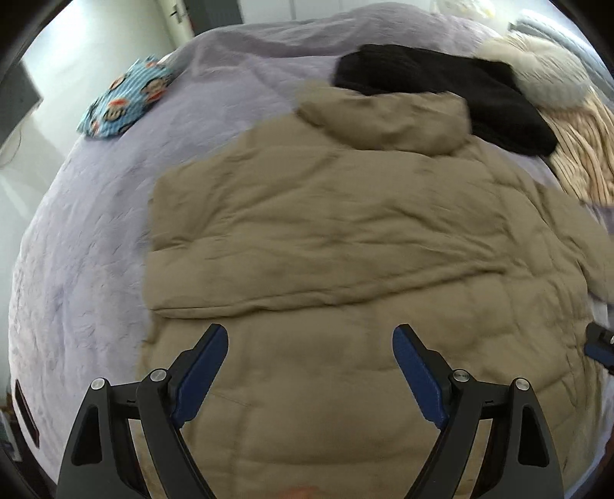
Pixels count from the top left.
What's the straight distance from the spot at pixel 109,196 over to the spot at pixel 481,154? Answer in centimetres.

The straight-line distance between the spot at pixel 109,196 and the spot at pixel 481,154 is 65.3 cm.

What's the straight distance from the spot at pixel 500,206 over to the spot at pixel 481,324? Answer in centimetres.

The straight-line distance between the spot at pixel 500,206 and the spot at pixel 481,324 is 18.9 cm.

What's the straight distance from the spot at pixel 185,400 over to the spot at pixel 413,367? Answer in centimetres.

The straight-line distance between the spot at pixel 185,400 and the spot at pixel 413,367 is 8.4 cm.

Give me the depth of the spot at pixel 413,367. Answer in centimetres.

Relative to the camera, the spot at pixel 413,367 sits at a depth of 8.1 cm.

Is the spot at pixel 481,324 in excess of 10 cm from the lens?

Yep

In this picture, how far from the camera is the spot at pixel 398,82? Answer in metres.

In this image, the depth of the spot at pixel 398,82 is roughly 0.317 m.

